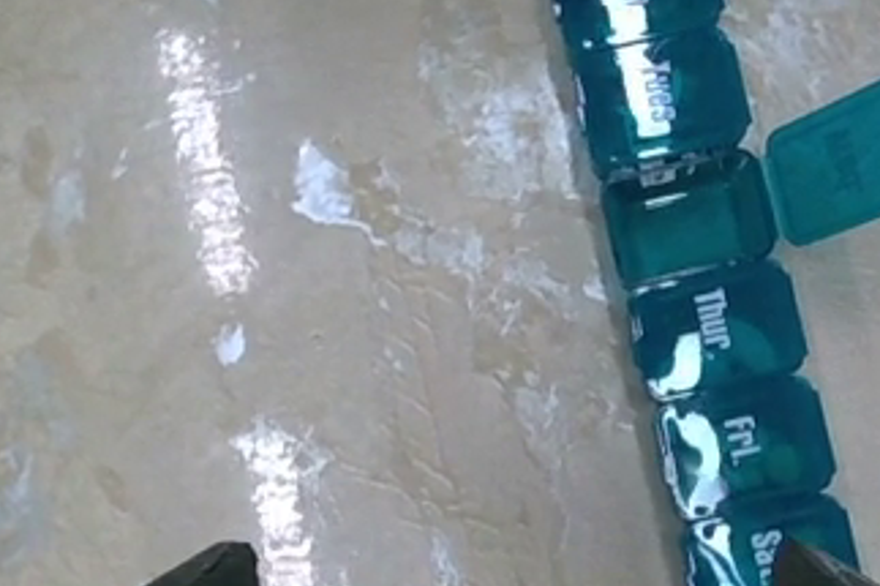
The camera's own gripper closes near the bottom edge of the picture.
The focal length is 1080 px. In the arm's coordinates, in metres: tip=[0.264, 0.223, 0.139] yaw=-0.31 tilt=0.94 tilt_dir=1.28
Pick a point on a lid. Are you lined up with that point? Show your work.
Lid: pixel (848, 167)
Spot straight below the gripper: (527, 537)
Offset right in the image ~ 0.072 m
Offset up in the image ~ 0.084 m
Image right, in the arm's axes = (cos(yaw), sin(yaw)) = (cos(-0.31), sin(-0.31)) = (0.952, -0.305)
Image up, in the arm's axes = (-sin(yaw), cos(yaw)) = (0.305, 0.952)
Move = offset right * image right + offset up * image up = 0.072 * (0.952, -0.305) + 0.084 * (0.305, 0.952) = (0.094, 0.058) m
New position = tip + move = (0.264, 0.223) + (0.094, 0.058) = (0.358, 0.281) m
Distance to move = sqrt(0.094**2 + 0.058**2) = 0.110 m
Lined up (within 0.02 m)? 0.110 >= 0.02, so no
